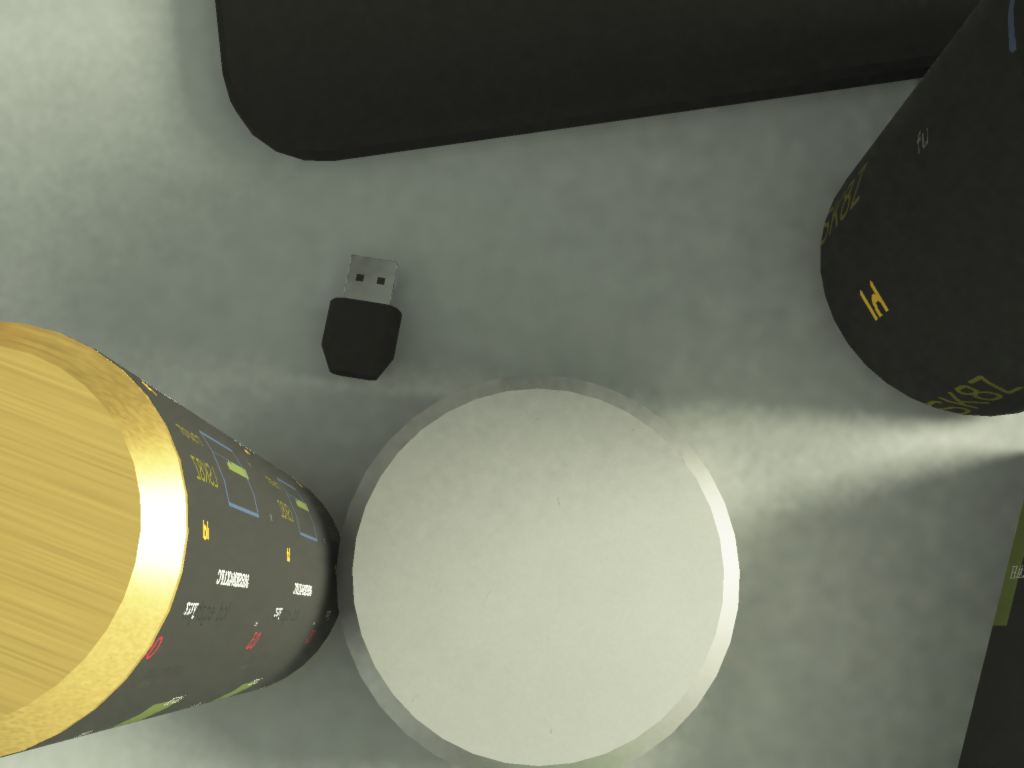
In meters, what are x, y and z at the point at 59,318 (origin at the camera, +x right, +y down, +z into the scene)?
(-0.114, -0.017, 0.269)

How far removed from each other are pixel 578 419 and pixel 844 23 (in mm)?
133

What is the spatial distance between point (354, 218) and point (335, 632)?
0.10 meters

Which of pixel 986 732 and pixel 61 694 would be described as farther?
pixel 986 732

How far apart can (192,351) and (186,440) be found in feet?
0.44

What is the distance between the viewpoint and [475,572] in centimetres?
22.0

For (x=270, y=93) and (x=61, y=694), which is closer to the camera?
(x=61, y=694)

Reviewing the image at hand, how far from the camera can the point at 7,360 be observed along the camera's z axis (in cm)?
12.8

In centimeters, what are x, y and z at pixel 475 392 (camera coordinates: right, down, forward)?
(-0.8, 0.2, 23.0)

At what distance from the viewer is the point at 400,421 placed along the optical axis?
0.862ft

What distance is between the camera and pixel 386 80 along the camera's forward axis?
272 mm

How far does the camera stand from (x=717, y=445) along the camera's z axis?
261 mm

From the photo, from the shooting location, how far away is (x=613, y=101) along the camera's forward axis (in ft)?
0.89

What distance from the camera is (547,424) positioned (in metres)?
0.23

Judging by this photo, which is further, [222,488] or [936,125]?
[936,125]

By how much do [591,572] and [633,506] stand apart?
0.054 feet

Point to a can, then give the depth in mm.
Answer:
(140, 551), 124 mm

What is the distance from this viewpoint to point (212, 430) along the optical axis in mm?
167
